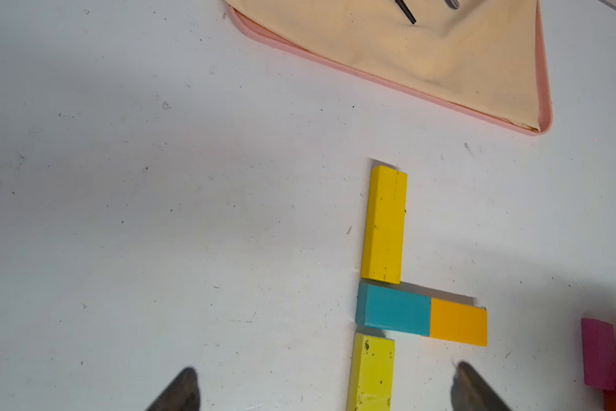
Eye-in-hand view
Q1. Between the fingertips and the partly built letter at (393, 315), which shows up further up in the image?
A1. the partly built letter at (393, 315)

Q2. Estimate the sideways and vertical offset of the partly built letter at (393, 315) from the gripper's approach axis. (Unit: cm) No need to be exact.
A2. right: 6cm and down: 12cm

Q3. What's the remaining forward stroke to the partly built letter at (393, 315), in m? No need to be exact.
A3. ~0.13m

